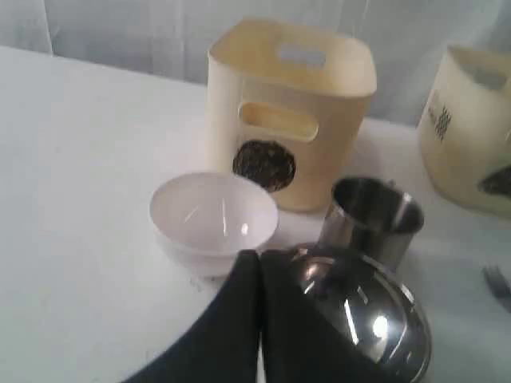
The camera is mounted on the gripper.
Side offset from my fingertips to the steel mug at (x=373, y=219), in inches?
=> 4.8 right
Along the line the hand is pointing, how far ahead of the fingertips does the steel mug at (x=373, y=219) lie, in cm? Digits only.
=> 26.2
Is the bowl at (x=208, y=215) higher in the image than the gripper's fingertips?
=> yes
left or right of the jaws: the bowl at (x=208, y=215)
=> left
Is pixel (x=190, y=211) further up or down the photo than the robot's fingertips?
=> up
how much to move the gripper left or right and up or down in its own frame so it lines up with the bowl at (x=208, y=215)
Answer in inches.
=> 1.8 left and 4.0 down
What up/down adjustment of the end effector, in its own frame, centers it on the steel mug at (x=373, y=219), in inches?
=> 4.5 down
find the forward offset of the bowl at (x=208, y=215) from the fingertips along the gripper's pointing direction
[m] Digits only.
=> 0.245
